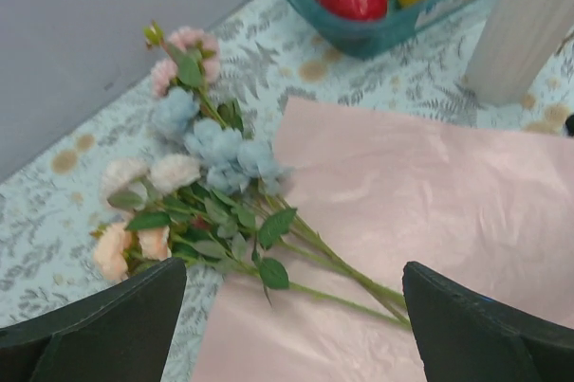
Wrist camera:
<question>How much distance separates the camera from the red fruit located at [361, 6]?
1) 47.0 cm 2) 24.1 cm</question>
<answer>1)</answer>
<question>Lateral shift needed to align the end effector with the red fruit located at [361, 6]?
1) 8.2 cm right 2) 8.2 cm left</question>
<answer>1)</answer>
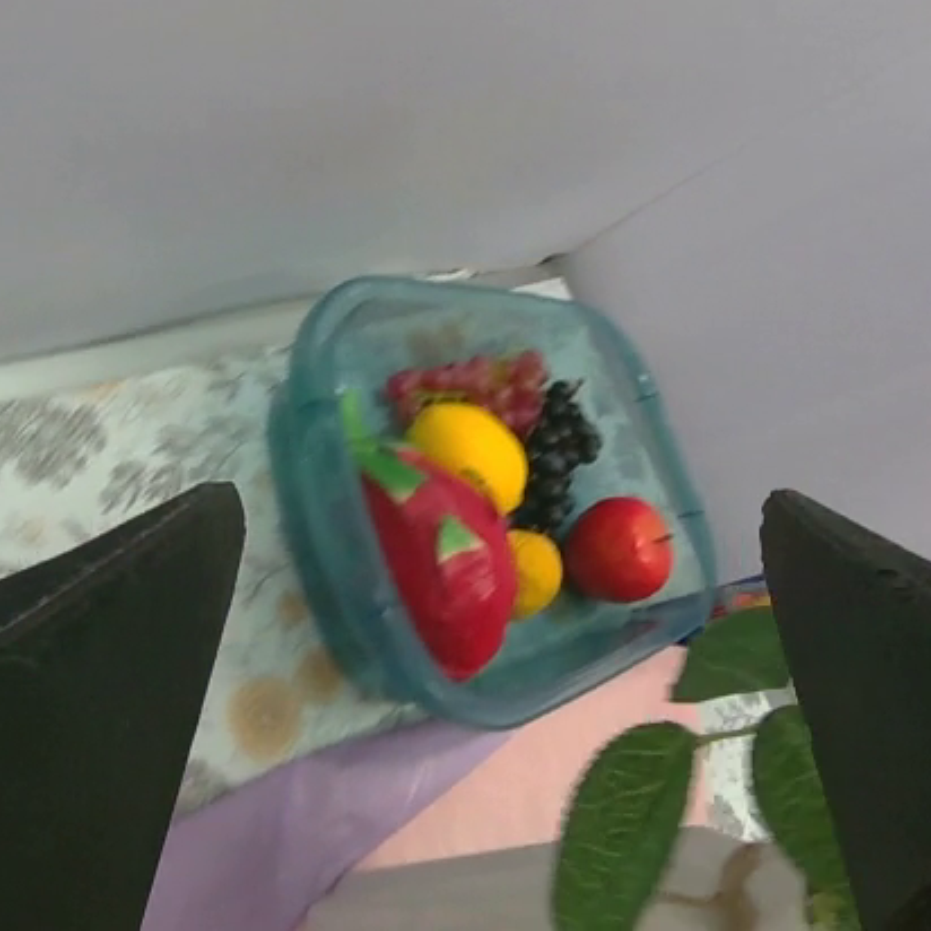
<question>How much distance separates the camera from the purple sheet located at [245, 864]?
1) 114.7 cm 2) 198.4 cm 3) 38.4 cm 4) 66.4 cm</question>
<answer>3)</answer>
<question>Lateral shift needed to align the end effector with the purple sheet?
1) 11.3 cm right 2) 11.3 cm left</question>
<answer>2)</answer>
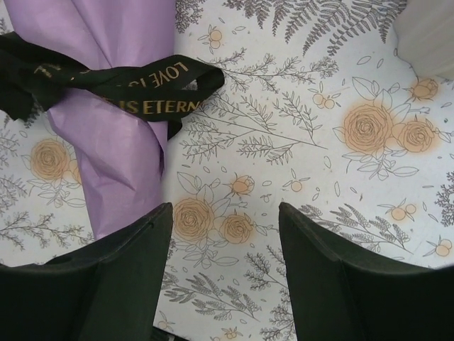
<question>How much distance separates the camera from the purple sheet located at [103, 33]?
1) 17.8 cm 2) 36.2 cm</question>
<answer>1)</answer>
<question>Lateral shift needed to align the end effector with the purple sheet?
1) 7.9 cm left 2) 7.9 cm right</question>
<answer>1)</answer>
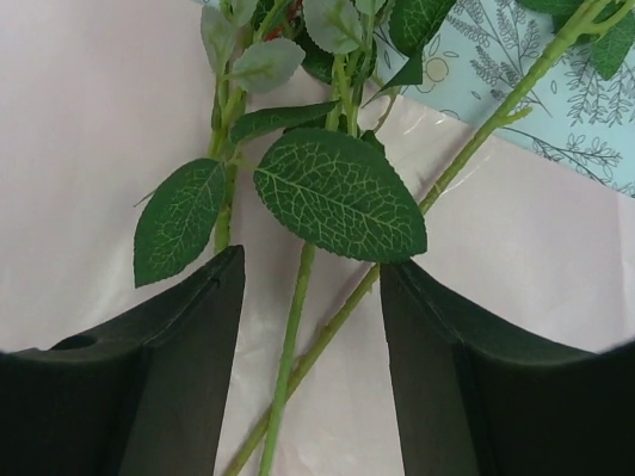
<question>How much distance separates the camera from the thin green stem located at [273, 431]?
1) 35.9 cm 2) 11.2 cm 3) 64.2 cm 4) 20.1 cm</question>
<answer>4)</answer>
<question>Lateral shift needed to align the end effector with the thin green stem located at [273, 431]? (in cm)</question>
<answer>1.6 cm left</answer>
